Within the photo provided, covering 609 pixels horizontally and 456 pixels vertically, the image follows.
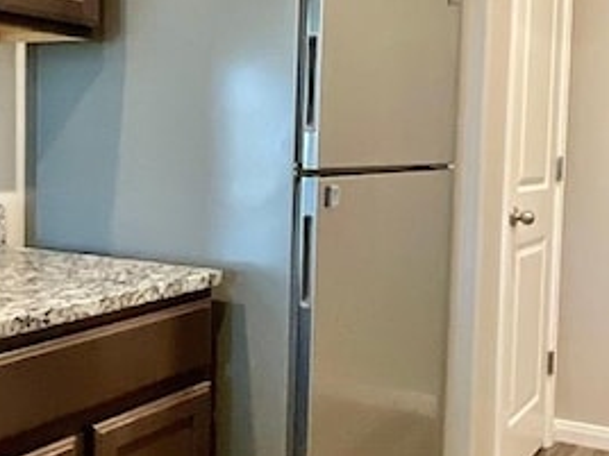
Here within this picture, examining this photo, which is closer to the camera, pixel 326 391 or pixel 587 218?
pixel 326 391

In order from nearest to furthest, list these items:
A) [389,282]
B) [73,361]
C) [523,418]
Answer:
[73,361] → [389,282] → [523,418]

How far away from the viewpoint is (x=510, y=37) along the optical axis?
2712 millimetres

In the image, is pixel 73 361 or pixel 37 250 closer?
pixel 73 361

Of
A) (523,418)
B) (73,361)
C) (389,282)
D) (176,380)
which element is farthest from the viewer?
(523,418)

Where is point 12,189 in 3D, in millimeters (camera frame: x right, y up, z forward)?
(-689, 93, 2138)

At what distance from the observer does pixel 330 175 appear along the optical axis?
189 cm

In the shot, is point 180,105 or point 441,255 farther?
point 441,255

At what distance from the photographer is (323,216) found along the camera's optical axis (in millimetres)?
1886

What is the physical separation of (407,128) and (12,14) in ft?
3.26

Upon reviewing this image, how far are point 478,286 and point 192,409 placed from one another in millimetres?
1098

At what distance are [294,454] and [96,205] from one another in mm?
713

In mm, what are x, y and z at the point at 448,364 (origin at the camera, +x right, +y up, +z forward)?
(426, -400, 2662)

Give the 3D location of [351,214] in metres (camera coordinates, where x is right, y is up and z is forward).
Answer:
(0.10, 0.03, 1.99)

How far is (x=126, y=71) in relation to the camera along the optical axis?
199cm

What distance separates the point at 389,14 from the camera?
210 centimetres

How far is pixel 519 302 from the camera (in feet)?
9.91

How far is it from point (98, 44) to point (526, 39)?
4.81 feet

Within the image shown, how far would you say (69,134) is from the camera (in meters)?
2.09

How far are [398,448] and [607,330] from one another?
1.45 m

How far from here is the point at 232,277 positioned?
1934 millimetres

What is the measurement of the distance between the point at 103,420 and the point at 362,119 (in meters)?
0.86

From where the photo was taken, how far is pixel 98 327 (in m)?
1.59
